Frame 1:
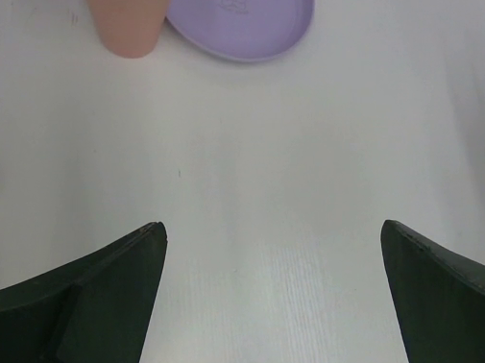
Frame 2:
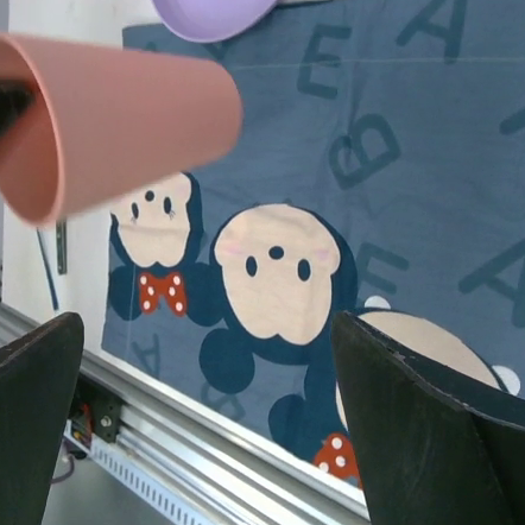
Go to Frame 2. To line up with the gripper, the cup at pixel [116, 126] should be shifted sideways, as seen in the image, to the right.
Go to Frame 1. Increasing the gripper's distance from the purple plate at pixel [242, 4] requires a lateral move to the right.
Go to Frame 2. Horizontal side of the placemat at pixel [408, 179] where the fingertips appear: left
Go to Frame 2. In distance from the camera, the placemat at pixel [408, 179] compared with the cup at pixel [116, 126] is farther.
